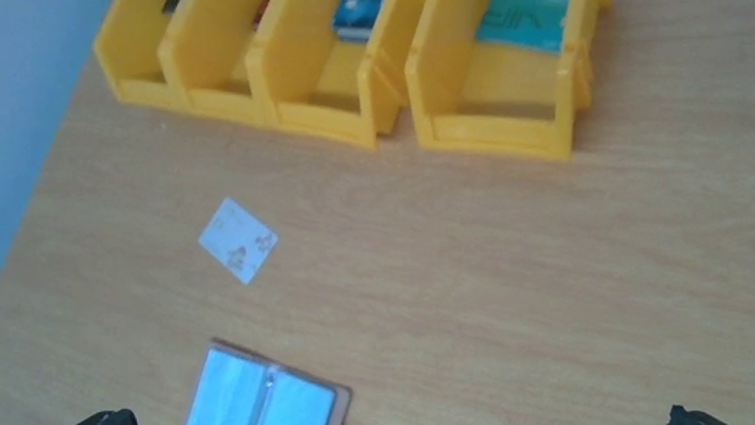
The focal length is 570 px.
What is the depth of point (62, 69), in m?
0.797
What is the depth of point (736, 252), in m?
0.357
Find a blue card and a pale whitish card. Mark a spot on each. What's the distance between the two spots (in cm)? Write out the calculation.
Blue card: at (523, 15), depth: about 46.8 cm
Pale whitish card: at (235, 238), depth: about 54.3 cm
Gap in the image plane: about 31.9 cm
Depth gap = 54.3 - 46.8 = 7.5 cm
Straight-line distance = sqrt(gap in the image plane^2 + depth gap^2) = sqrt(31.9^2 + 7.5^2) = 32.8 cm
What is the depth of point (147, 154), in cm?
63.7
